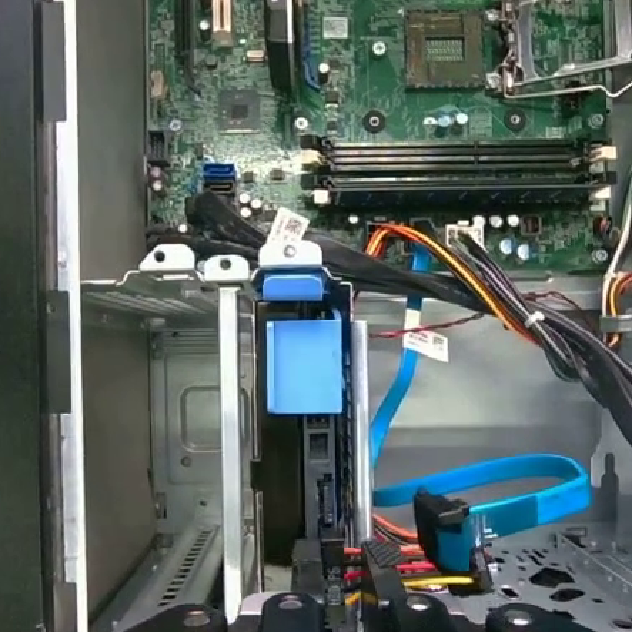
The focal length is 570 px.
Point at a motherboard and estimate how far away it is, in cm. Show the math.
Position in the image: (353, 114)
Edges: (149, 136), (607, 136)
Apparent size = 607 - 149 = 458 px
Actual size ≈ 24.1 cm
Distance from the camera = focal length * actual size / apparent size = 570 * 24.1 / 458 = 30.0 cm
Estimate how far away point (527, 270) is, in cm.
30.1
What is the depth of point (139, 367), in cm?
28.8
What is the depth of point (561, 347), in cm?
24.2
